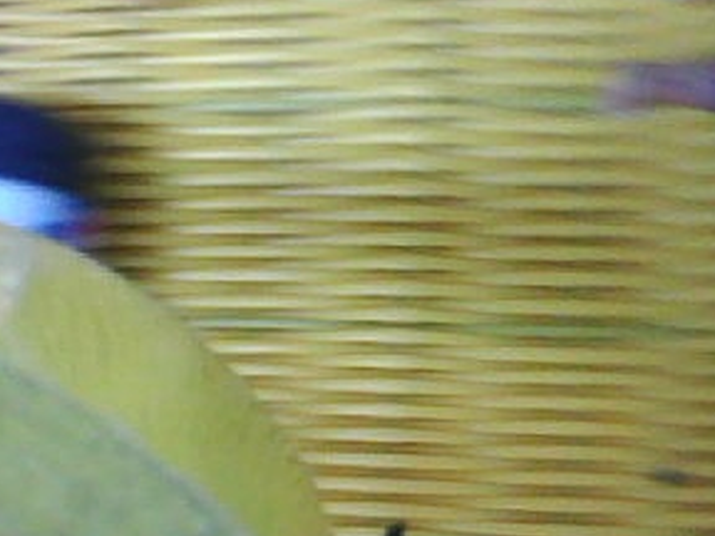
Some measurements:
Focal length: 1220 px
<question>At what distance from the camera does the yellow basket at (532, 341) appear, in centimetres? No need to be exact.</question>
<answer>It's roughly 27 cm from the lens.</answer>
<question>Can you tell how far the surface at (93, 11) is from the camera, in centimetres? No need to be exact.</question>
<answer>Roughly 28 cm.</answer>
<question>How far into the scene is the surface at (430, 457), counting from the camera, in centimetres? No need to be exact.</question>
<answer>It's about 26 cm away.</answer>
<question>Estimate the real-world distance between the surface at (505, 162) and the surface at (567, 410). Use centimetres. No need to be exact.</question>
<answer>Somewhere around 6 cm.</answer>
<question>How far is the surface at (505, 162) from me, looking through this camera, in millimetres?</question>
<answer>That's 271 mm.</answer>
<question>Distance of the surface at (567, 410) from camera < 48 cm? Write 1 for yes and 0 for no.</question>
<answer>1</answer>
